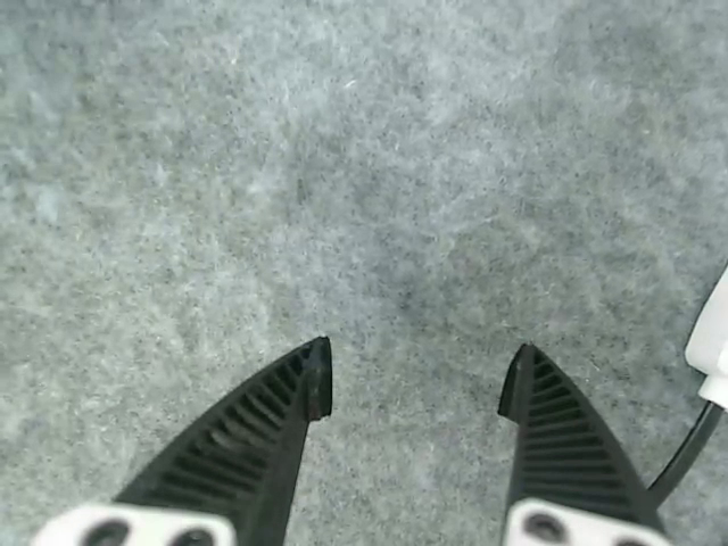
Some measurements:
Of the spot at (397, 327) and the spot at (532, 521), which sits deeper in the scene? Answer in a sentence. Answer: Of the spot at (397, 327) and the spot at (532, 521), the camera is farther from the spot at (397, 327).
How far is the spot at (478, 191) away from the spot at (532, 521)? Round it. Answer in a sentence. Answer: Taking depth into account, the spot at (478, 191) and the spot at (532, 521) are 11 centimeters apart.
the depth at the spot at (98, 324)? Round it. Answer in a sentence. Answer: As far as I can tell, the spot at (98, 324) is 16 centimeters from the camera.
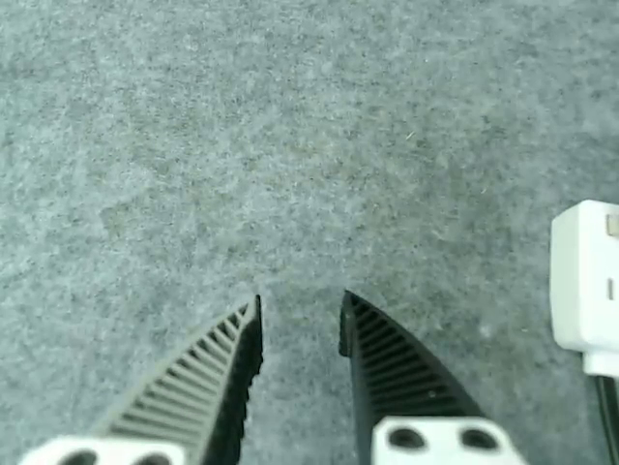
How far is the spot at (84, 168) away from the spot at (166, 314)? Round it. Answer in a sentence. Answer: Taking depth into account, the spot at (84, 168) and the spot at (166, 314) are 7 centimeters apart.
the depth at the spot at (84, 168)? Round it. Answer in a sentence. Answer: As far as I can tell, the spot at (84, 168) is 18 centimeters from the camera.
